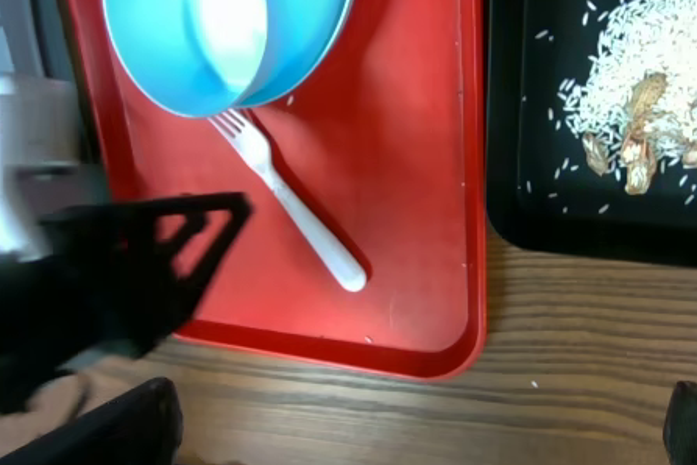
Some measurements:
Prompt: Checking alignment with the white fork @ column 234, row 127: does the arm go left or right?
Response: left

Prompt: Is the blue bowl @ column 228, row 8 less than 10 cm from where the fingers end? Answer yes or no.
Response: No

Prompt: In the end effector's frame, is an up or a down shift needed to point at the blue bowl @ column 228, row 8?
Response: Up

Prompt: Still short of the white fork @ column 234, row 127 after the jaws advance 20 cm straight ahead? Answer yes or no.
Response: Yes

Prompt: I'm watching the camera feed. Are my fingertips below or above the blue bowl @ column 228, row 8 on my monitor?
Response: Below

